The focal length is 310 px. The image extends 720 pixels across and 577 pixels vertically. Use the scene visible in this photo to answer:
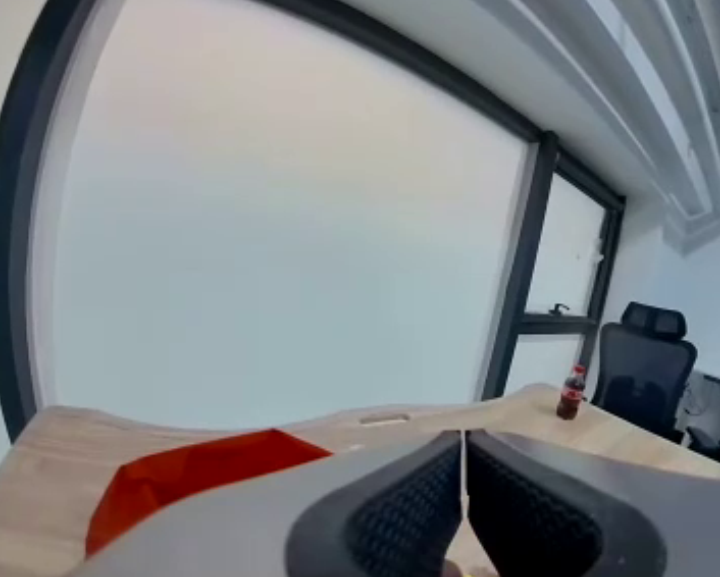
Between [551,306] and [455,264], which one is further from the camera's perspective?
[551,306]

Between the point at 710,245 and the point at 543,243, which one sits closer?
the point at 543,243

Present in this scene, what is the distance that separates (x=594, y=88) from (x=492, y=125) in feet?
1.40

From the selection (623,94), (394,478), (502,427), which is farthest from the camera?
(623,94)

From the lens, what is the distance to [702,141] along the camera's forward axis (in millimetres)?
797

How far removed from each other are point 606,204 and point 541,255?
67.2 centimetres

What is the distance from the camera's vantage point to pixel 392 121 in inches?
36.28

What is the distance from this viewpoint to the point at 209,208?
31.74 inches

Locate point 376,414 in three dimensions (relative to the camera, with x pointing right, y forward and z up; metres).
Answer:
(0.028, 0.699, -0.293)

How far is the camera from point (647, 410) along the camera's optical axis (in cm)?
101.1

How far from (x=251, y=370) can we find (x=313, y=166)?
0.61 metres

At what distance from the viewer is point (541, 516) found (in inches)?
2.32

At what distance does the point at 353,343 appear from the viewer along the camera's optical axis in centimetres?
103.1

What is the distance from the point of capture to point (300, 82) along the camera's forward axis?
2.647ft

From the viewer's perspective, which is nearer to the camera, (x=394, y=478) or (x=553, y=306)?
(x=394, y=478)

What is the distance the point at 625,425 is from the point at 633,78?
129.9cm

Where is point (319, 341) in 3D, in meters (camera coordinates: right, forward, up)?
(-0.129, 0.985, -0.164)

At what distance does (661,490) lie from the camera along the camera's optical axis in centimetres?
4.3

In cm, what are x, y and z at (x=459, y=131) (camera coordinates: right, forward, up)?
(33.9, 101.4, 58.5)

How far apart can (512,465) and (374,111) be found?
101.9cm

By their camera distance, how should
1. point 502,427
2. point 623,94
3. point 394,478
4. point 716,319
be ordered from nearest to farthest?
point 394,478 < point 502,427 < point 623,94 < point 716,319

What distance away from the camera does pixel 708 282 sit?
1.40 m

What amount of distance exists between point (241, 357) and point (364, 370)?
1.296 feet
